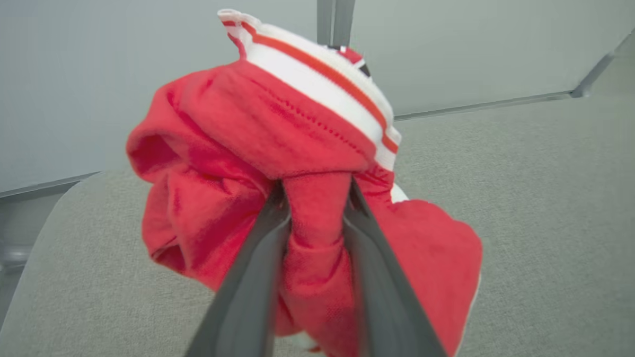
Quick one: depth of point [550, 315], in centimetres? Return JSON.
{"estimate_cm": 25.7}
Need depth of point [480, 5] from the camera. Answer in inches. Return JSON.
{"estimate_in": 22.4}
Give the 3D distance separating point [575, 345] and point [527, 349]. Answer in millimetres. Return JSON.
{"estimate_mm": 52}
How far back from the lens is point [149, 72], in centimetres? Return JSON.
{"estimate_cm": 50.6}
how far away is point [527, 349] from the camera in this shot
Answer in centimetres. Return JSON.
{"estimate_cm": 24.1}
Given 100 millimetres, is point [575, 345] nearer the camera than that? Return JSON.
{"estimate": false}
